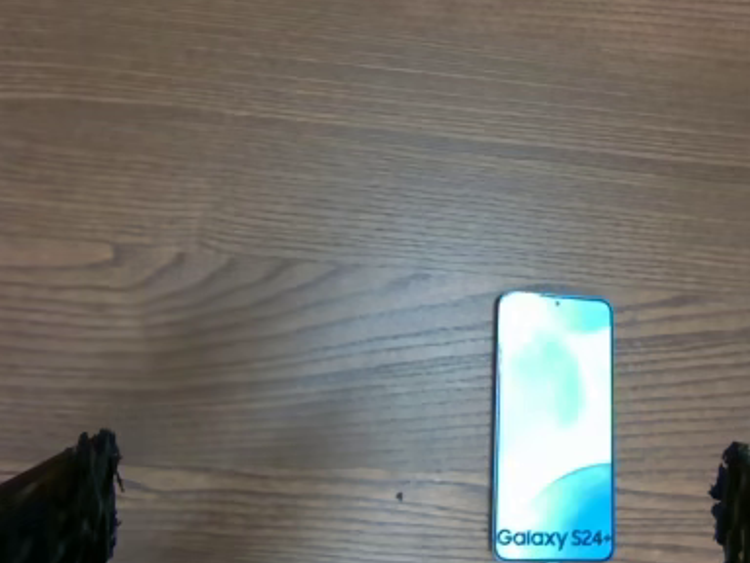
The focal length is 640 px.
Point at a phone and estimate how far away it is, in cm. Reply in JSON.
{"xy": [553, 327], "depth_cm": 39.4}
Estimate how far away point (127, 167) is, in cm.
37.7
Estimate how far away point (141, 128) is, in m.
0.383
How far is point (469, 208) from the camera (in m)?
0.410
